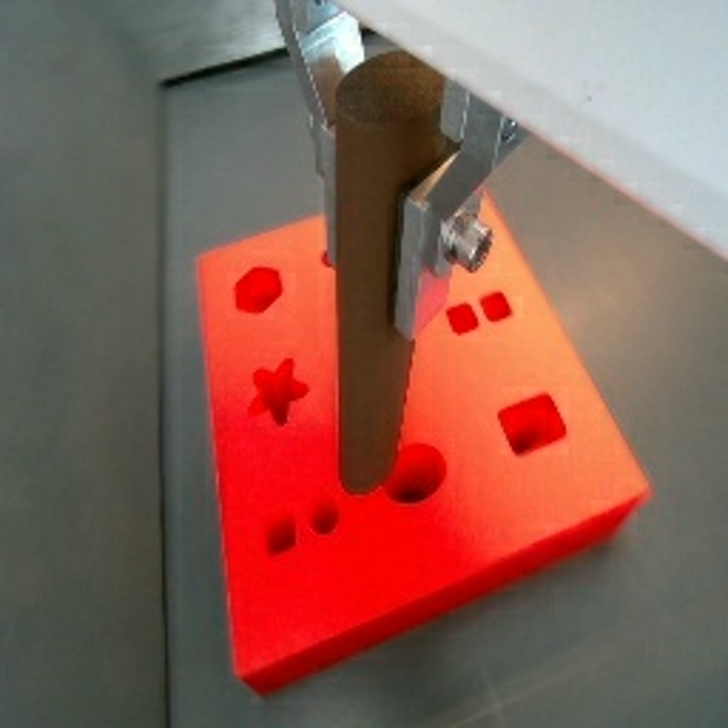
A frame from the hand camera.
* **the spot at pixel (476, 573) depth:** 0.227 metres
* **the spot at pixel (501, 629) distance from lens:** 0.258 metres
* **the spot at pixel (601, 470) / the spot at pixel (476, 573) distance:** 0.086 metres
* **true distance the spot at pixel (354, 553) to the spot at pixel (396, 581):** 0.025 metres
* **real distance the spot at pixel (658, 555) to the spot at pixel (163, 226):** 0.454 metres
